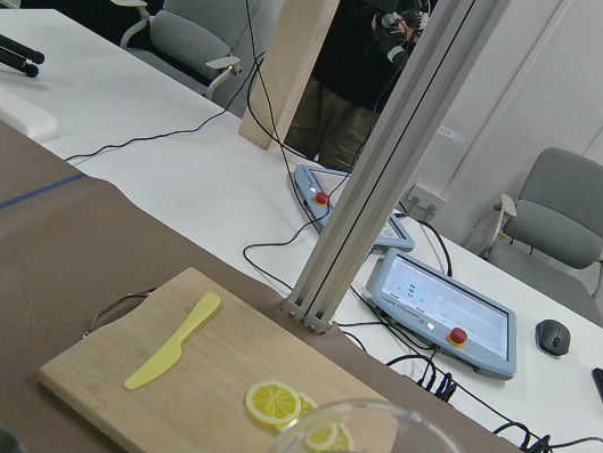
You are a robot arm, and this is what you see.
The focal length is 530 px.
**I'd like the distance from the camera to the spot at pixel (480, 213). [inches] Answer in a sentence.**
The range from the camera to the spot at pixel (480, 213) is 98.7 in.

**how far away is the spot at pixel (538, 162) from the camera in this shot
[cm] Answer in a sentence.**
Measured from the camera, the spot at pixel (538, 162) is 215.6 cm away.

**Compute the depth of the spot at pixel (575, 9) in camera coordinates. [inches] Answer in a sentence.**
The camera sees the spot at pixel (575, 9) at a depth of 81.1 in.

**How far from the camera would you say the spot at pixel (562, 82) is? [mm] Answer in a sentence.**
The spot at pixel (562, 82) appears at a camera distance of 2173 mm.

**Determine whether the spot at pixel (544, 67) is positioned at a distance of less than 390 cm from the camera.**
yes

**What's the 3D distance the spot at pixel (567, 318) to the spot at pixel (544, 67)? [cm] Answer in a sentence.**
Measured point to point, the spot at pixel (567, 318) and the spot at pixel (544, 67) are 135.2 cm apart.

